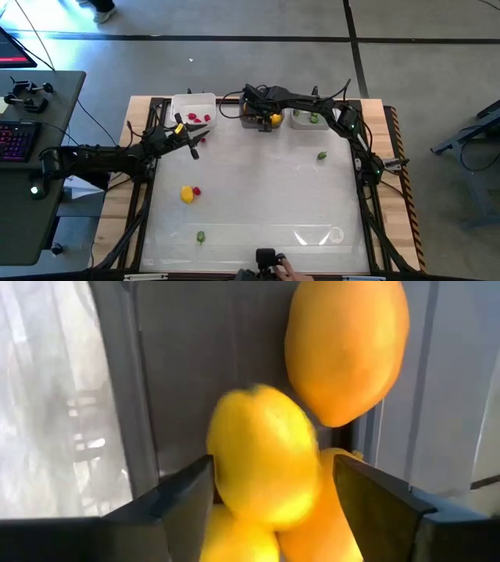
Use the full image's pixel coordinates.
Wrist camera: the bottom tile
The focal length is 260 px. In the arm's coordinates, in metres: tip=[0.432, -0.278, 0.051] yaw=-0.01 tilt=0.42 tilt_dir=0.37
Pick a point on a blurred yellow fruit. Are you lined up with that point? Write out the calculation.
Blurred yellow fruit: pixel (262, 457)
Where the gripper would land: (278, 465)
Gap right in the image ≈ -0.010 m
Gap up in the image ≈ 0.007 m
Image right, in the arm's axes = (cos(yaw), sin(yaw)) = (cos(-0.01), sin(-0.01)) = (1.000, -0.010)
Image up, in the arm's axes = (-sin(yaw), cos(yaw)) = (0.010, 1.000)
Move = gap right × image right + gap up × image up = -0.010 × (1.000, -0.010) + 0.007 × (0.010, 1.000) = (-0.010, 0.007) m
New position = tip + move = (0.432, -0.278) + (-0.010, 0.007) = (0.422, -0.271) m
Length of the move = √((-0.010)² + 0.007²) = 0.012 m
Lined up (within 0.02 m)? 0.012 < 0.02, so yes
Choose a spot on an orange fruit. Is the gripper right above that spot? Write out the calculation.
Orange fruit: pixel (348, 352)
Where the gripper would land: (278, 465)
Gap right in the image ≈ 0.028 m
Gap up in the image ≈ 0.047 m
Image right, in the arm's axes = (cos(yaw), sin(yaw)) = (cos(-0.01), sin(-0.01)) = (1.000, -0.010)
Image up, in the arm's axes = (-sin(yaw), cos(yaw)) = (0.010, 1.000)
Move = gap right × image right + gap up × image up = 0.028 × (1.000, -0.010) + 0.047 × (0.010, 1.000) = (0.028, 0.047) m
New position = tip + move = (0.432, -0.278) + (0.028, 0.047) = (0.460, -0.231) m
Length of the move = √(0.028² + 0.047²) = 0.055 m
Lined up (within 0.02 m)? 0.055 ≥ 0.02, so no
